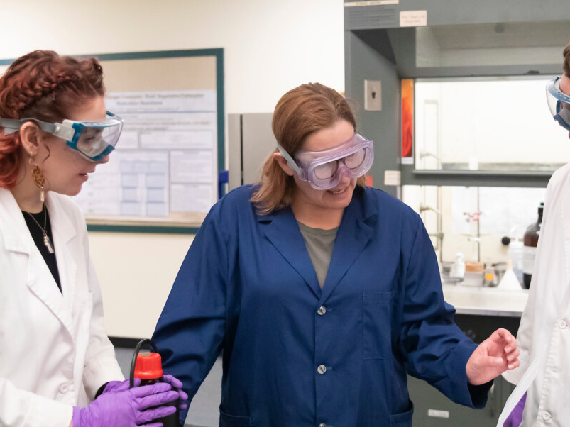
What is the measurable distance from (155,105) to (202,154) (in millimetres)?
508

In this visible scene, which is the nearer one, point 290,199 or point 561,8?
point 290,199

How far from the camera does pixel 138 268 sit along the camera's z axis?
560cm

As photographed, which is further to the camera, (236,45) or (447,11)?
(236,45)

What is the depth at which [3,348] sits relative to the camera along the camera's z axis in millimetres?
1347

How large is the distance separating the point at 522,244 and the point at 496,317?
662mm

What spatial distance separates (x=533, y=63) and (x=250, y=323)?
216cm

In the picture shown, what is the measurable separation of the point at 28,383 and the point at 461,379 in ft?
2.72

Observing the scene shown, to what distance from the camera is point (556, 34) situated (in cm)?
299

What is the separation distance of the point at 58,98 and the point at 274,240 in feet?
1.68

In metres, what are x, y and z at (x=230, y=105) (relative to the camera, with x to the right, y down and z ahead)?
(-0.38, -0.76, 5.31)

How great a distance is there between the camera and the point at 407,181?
3.36 meters

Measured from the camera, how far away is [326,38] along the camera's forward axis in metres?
5.02

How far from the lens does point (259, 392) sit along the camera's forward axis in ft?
5.12

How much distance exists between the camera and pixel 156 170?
552 cm

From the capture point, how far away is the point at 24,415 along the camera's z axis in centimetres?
125

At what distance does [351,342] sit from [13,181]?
0.73 meters

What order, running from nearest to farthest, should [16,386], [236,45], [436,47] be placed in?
[16,386] → [436,47] → [236,45]

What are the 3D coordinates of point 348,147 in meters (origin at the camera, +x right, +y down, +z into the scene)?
(0.13, -0.13, 1.50)

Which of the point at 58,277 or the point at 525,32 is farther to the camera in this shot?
the point at 525,32

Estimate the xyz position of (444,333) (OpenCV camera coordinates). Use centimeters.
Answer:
(34, 26, 159)

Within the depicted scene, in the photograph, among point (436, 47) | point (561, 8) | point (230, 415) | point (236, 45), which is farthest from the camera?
point (236, 45)

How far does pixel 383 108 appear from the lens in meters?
3.21
